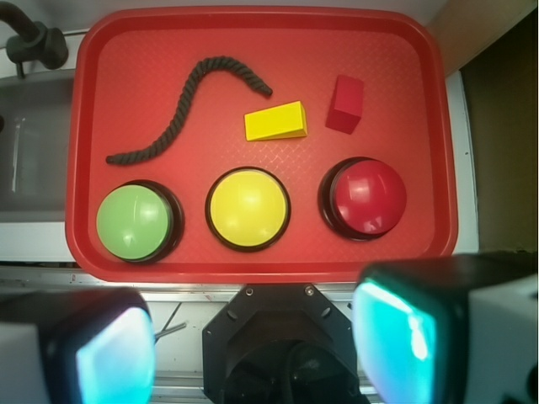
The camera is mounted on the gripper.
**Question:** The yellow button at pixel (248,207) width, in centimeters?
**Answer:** 8.1

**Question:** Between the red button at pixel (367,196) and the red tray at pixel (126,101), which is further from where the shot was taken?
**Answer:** red tray

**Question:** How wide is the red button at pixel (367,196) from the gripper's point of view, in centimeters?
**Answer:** 7.3

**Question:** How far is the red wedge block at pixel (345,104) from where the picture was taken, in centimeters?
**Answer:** 29.1

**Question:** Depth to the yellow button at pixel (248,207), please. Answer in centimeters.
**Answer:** 26.3

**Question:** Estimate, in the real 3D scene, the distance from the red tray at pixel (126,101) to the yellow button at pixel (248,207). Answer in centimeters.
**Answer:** 19.5

